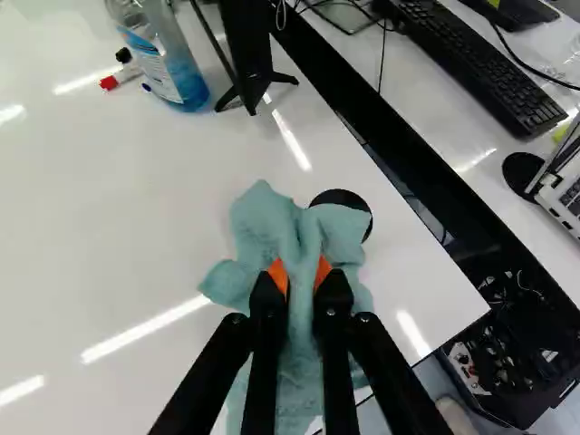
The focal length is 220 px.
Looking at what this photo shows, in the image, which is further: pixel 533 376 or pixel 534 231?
pixel 533 376

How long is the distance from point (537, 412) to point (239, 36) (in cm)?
129.1

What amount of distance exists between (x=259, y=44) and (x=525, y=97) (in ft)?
1.390

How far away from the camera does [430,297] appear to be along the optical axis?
0.853ft

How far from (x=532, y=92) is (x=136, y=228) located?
65.4 cm

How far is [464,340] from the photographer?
31.49 inches

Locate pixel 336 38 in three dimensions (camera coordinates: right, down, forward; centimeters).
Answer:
(7.6, -37.4, 42.7)

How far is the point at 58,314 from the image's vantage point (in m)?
0.249

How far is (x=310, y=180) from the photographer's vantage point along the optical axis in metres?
0.319

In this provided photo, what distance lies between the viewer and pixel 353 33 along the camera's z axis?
0.431 metres

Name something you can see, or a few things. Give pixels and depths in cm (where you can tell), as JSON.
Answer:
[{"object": "keyboard", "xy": [485, 68], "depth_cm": 36.0}, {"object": "tabletop", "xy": [137, 236], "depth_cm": 28.8}, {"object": "round black disc", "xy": [343, 202]}, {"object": "black monitor stand", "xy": [249, 63], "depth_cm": 25.8}, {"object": "towel", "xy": [264, 222]}]

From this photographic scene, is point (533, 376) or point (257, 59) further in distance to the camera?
point (533, 376)

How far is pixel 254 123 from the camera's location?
0.358m

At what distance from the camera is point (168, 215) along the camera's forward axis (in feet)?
0.982

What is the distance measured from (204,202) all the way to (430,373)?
42.49 inches

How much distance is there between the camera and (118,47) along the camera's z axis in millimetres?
429

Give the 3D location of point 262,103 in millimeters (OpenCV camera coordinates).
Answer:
(-63, -211, 373)

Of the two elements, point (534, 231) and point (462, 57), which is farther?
point (462, 57)
